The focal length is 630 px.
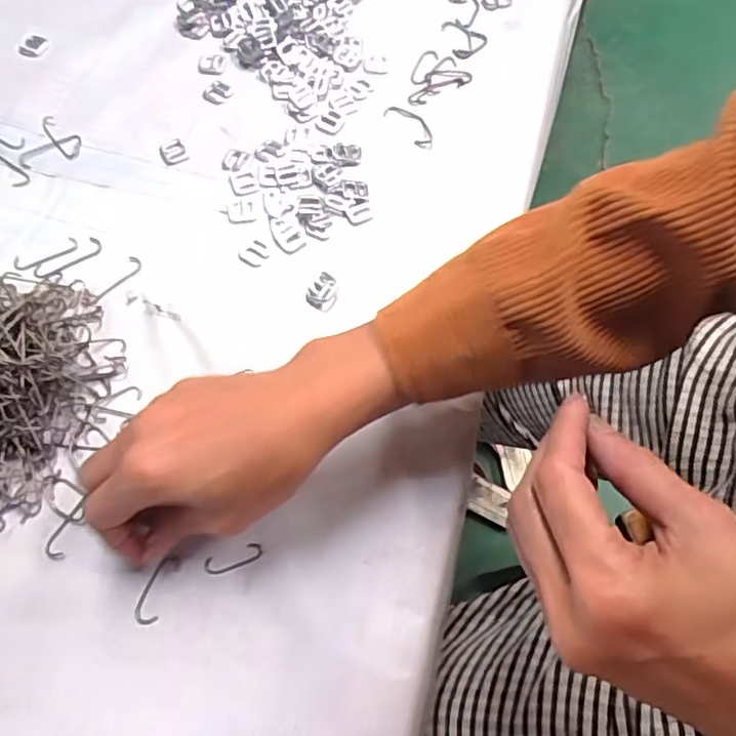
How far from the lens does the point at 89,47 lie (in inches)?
18.26

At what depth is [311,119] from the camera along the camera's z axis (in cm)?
43.8

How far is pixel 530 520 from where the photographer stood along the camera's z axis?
21.8 centimetres

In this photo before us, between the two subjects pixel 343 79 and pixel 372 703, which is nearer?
pixel 372 703

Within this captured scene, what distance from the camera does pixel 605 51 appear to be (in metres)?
1.546

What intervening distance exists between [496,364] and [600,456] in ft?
0.197

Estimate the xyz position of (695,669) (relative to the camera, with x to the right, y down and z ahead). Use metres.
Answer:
(0.093, 0.086, 0.180)

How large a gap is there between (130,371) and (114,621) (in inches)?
5.31

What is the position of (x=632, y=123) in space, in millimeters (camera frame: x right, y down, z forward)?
(630, -582, 1499)

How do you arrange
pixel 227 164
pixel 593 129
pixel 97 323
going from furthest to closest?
pixel 593 129 → pixel 227 164 → pixel 97 323

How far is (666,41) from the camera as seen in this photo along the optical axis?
1.643 metres

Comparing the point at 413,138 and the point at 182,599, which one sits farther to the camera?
the point at 413,138

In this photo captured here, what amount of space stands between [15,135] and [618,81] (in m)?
1.504

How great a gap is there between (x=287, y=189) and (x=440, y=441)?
19.5 centimetres

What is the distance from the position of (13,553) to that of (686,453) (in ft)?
1.398

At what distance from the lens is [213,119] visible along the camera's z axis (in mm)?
440

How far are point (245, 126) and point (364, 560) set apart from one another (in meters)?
0.298

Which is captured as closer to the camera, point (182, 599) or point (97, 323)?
point (182, 599)

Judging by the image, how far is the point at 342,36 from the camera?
18.45 inches

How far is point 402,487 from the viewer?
33.6cm

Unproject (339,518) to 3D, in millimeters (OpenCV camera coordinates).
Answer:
(-15, 79, 330)

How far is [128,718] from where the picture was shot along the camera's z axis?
0.299m

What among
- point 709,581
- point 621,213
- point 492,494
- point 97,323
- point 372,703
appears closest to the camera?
point 709,581
